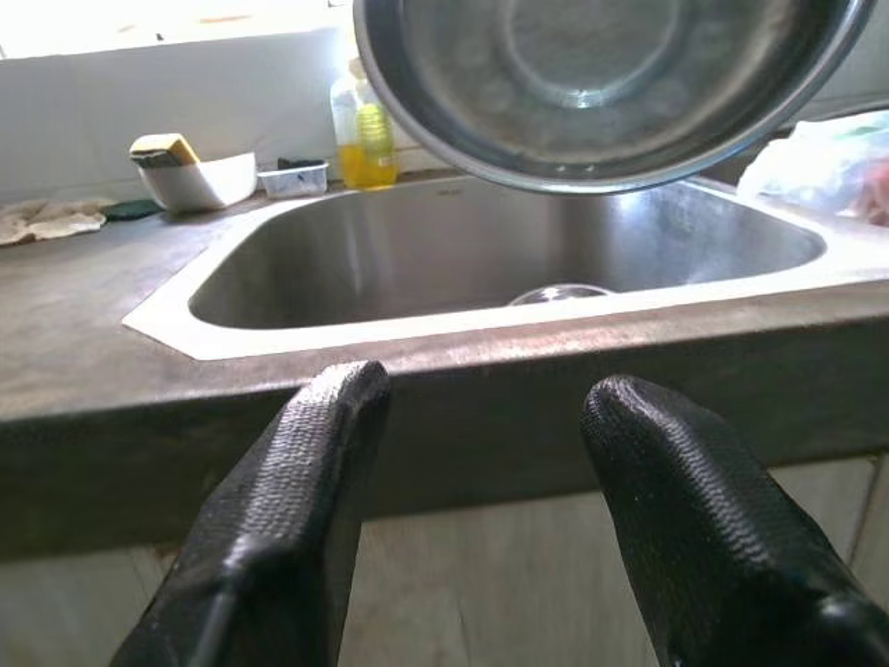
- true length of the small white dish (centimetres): 12
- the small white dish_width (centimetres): 5
